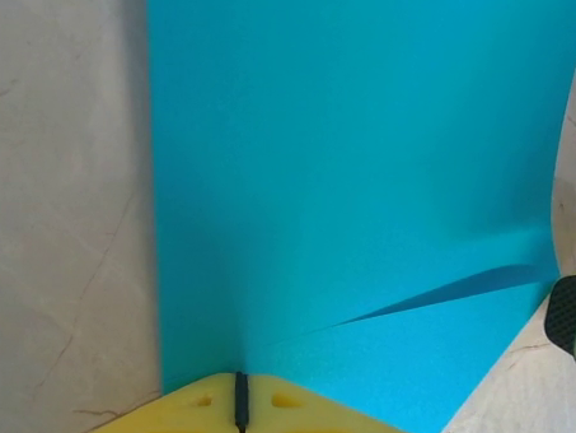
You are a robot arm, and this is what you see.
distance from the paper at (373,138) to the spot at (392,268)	3 centimeters
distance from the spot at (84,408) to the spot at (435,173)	8 centimeters
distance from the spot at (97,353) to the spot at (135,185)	3 centimeters
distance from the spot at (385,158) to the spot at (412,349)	5 centimeters
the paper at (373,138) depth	9 centimeters
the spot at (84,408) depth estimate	8 centimeters
